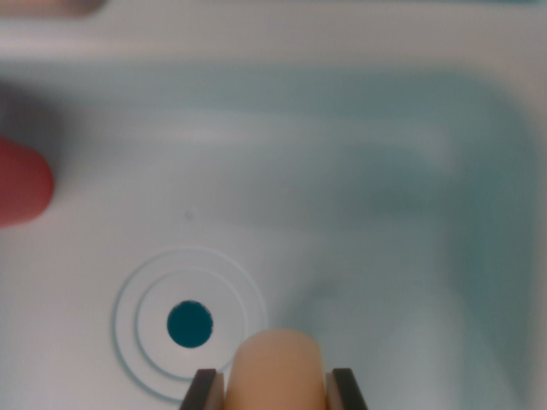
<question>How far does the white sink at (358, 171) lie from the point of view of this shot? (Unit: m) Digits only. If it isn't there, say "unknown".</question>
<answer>0.197</answer>
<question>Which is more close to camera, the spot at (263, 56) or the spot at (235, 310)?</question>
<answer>spot at (263, 56)</answer>
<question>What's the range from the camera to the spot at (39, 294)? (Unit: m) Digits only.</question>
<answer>0.204</answer>
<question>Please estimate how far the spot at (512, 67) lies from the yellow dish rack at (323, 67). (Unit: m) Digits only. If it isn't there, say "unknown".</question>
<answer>unknown</answer>
